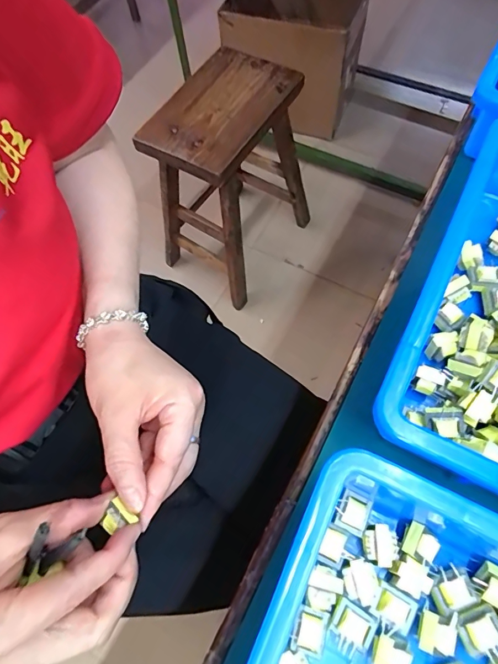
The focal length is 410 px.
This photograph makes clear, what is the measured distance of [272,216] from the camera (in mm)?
1198

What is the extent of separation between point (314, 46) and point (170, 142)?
61.6 cm

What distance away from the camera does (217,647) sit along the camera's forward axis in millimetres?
221

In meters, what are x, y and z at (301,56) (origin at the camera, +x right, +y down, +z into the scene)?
(0.144, -0.762, 1.112)

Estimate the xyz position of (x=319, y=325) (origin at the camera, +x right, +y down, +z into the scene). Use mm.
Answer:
(185, -18, 1076)

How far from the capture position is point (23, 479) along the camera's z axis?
31.0 cm

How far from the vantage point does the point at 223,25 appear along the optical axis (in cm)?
110.0

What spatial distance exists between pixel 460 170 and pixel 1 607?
1.378 ft

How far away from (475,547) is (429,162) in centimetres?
132.3

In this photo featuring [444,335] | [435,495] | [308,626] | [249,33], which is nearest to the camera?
[435,495]

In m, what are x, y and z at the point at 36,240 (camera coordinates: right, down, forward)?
(-0.121, -0.052, 0.233)

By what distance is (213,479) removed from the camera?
40.8 cm

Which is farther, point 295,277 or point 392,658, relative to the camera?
point 295,277

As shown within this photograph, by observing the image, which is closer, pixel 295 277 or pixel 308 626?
pixel 308 626

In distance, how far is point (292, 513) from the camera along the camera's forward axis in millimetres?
245

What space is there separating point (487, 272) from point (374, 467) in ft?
0.568

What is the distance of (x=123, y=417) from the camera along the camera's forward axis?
248mm

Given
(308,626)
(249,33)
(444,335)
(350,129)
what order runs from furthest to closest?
1. (350,129)
2. (249,33)
3. (444,335)
4. (308,626)

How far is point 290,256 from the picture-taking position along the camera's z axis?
1.154 meters

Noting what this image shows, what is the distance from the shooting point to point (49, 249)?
0.239m

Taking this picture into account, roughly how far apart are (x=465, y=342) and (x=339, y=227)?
97.3 centimetres

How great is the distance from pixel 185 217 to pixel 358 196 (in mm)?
562

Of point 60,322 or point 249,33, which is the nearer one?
point 60,322
